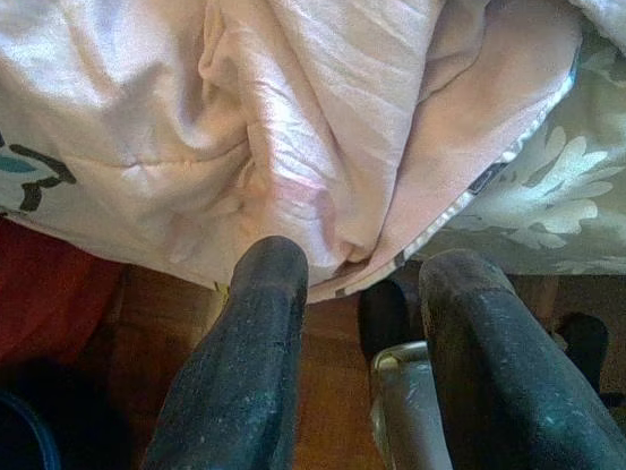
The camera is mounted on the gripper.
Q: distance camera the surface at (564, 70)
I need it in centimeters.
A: About 17.3 centimeters.
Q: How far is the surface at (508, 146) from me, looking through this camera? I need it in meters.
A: About 0.183 meters.
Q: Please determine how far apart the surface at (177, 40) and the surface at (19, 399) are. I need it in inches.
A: About 17.7 inches.
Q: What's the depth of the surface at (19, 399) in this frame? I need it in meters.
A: About 0.474 meters.
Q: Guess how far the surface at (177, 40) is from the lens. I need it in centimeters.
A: About 19.2 centimeters.
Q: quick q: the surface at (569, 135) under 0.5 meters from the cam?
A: Yep.
